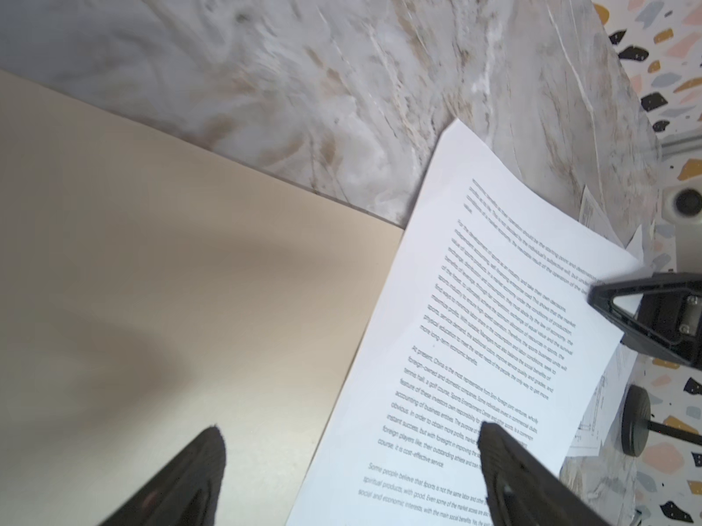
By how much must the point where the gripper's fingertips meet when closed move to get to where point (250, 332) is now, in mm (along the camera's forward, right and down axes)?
(34, -43, -27)

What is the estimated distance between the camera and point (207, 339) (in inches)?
4.57

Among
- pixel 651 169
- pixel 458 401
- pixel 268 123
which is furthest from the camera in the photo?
pixel 651 169

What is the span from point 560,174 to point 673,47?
0.34 metres

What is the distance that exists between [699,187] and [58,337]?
0.40 metres

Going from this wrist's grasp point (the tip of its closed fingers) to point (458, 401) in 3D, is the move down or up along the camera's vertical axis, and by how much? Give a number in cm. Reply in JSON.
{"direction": "down", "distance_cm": 3.6}

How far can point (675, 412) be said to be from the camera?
0.58m

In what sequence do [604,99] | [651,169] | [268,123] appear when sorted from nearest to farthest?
[268,123] → [604,99] → [651,169]

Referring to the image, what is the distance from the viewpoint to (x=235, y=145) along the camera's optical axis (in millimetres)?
124

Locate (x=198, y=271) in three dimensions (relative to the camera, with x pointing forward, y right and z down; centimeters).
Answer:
(11.5, -5.9, 0.4)

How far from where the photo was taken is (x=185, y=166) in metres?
0.11

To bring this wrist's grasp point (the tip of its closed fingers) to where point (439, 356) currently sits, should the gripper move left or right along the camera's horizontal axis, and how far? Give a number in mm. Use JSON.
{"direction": "right", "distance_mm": 59}

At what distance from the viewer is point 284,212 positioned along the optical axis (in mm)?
135

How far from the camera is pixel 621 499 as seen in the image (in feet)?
1.65

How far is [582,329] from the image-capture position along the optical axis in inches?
10.01

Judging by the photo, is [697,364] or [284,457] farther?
[697,364]

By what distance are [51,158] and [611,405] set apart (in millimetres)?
648

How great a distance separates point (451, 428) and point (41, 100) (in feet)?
0.82

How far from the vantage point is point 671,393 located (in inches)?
23.30

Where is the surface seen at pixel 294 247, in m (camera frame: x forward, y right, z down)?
(0.138, -0.026, -0.006)

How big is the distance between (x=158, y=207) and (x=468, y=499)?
26.3cm

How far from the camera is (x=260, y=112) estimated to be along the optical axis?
13.0cm

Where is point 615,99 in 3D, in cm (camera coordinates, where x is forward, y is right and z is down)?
(42.3, 37.0, -21.3)

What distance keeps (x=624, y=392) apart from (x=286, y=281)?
0.64 meters

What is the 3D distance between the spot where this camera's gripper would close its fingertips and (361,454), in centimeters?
8.1

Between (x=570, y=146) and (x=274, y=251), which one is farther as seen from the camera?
(x=570, y=146)

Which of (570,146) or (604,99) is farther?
(604,99)
